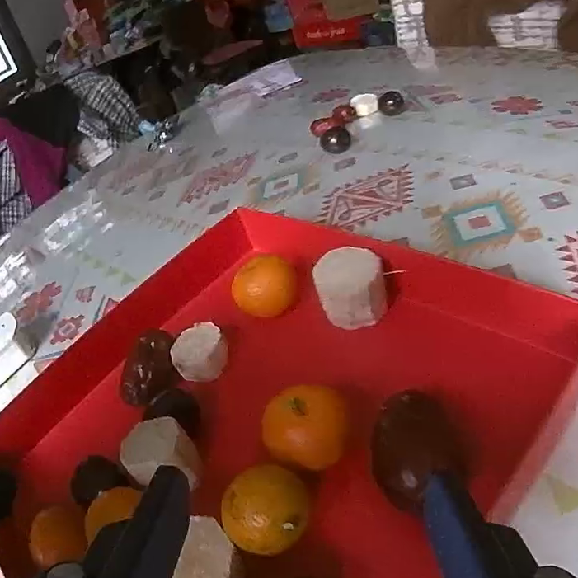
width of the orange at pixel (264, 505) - 3.0 cm
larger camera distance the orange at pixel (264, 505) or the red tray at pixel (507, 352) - the red tray
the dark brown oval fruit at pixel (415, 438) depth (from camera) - 16.9 cm
